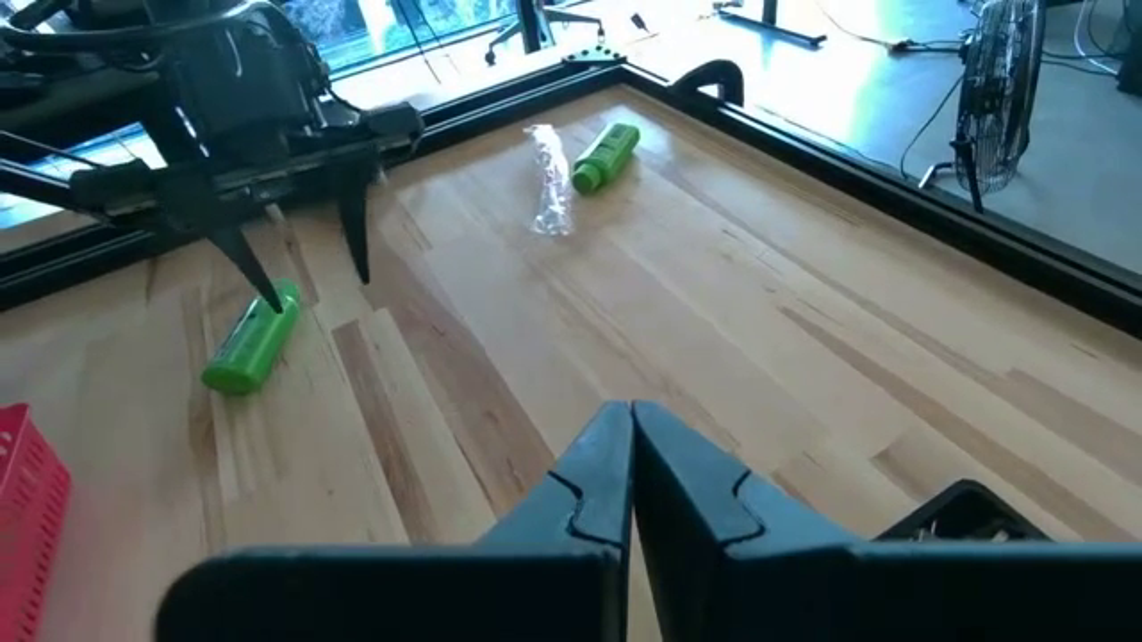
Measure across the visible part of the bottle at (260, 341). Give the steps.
Real size ≈ 3.9 cm
Opposite edges: (236, 324), (280, 355)
Size in the image = √((280 - 236)² + (355 - 324)²) = 54 px
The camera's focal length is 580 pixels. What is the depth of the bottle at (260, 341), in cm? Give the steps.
Distance from the camera = focal length · real size / size in the image = 580 · 3.9 / 54 = 41.9 cm
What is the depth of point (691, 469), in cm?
7.6
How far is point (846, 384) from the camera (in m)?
0.336
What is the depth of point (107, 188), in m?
0.287
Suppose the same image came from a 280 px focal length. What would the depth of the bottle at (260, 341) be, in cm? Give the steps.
Distance from the camera = focal length · real size / size in the image = 280 · 3.9 / 54 = 20.2 cm
